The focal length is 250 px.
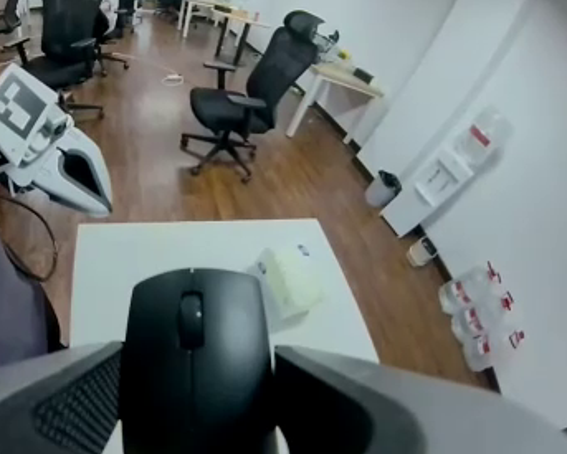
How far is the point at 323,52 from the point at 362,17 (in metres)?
0.801

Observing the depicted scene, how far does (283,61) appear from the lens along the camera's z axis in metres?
1.506

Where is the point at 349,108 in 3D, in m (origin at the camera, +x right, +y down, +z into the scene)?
(0.895, -1.483, 3.118)

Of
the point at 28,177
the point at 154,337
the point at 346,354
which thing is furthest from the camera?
the point at 346,354

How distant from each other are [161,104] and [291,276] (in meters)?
2.423

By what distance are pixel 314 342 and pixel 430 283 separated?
2167mm

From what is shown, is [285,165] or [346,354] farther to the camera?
[285,165]

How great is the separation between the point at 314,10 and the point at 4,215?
14.062 ft

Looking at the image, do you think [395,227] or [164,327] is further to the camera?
[395,227]

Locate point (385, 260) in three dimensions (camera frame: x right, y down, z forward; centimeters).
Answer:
(85.5, 26.7, 212.3)

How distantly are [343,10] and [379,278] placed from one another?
3175mm

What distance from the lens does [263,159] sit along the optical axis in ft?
7.272

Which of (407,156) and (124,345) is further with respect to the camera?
(407,156)

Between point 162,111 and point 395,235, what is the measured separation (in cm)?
249.8

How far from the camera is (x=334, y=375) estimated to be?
0.278 feet

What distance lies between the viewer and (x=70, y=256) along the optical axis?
0.974m

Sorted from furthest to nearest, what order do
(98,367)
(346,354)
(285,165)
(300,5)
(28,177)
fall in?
(300,5), (285,165), (346,354), (28,177), (98,367)

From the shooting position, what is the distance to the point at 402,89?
8.174 feet

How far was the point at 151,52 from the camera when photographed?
2945mm

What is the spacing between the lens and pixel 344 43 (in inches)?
111.86

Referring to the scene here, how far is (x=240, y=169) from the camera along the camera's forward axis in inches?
78.13

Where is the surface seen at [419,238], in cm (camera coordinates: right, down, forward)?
(137.3, 11.3, 254.8)

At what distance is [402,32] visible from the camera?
2.278 metres
